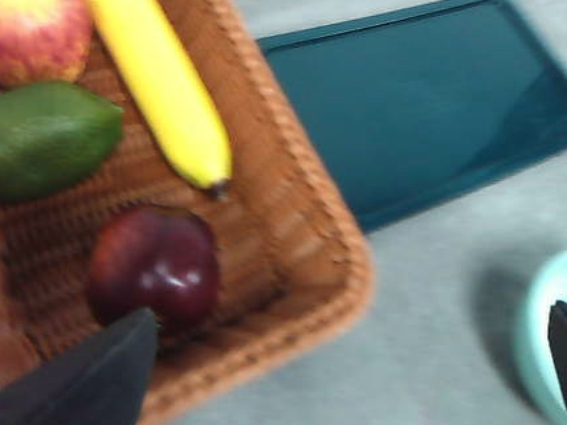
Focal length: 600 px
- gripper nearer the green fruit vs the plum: plum
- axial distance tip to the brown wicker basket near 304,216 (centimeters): 20.1
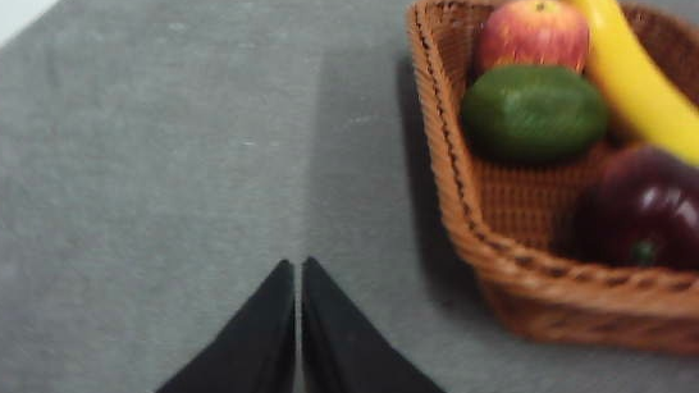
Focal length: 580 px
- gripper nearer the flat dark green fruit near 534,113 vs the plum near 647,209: plum
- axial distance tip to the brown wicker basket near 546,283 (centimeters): 6.5
